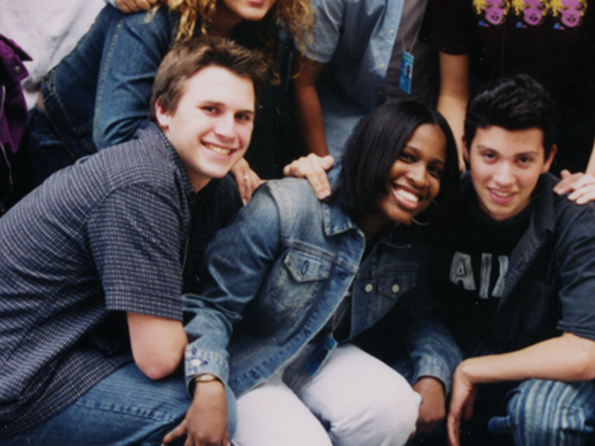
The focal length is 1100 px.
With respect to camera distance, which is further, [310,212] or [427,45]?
[427,45]

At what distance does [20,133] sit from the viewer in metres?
3.10

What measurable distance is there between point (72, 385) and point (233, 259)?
0.50 m

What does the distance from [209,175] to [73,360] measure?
55 centimetres

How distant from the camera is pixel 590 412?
293cm

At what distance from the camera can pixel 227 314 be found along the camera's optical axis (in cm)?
284

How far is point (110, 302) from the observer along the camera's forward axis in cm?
256

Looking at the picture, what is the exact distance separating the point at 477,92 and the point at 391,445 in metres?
1.07

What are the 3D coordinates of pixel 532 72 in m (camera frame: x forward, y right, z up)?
(3.26, 0.70, 0.45)

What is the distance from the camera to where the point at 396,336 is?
322 centimetres

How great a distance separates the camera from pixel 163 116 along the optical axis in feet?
8.97

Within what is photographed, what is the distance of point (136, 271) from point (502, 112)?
41.2 inches

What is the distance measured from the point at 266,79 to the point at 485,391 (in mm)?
1052

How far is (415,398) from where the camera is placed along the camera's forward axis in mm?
2897

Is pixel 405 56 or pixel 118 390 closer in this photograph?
pixel 118 390

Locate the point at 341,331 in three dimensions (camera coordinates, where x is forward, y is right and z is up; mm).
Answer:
(3117, 124, -305)

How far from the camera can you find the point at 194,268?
289cm

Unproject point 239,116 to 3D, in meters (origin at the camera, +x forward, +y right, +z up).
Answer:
(2.74, -0.14, 0.27)

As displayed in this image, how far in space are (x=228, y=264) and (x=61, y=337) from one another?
456mm

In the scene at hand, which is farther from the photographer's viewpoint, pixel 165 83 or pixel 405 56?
pixel 405 56

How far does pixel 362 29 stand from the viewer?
3.38 metres
